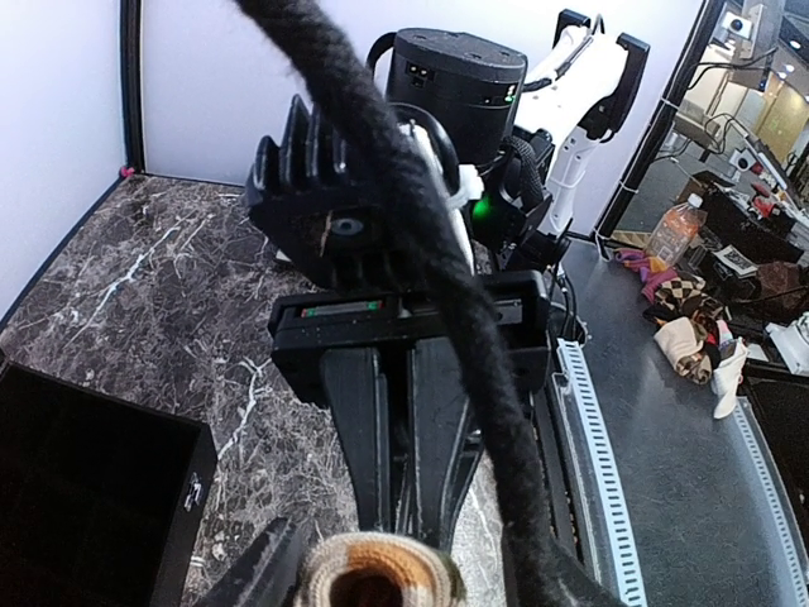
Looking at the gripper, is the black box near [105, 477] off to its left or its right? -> Left.
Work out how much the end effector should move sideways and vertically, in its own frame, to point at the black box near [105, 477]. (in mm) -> Left: 257 millimetres, down: 174 millimetres.
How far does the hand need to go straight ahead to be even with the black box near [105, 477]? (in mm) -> About 152 millimetres.
